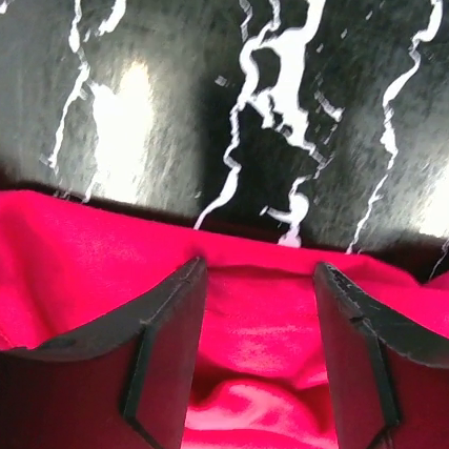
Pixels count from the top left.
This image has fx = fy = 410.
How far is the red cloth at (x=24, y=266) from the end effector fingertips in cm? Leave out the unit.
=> 8.4
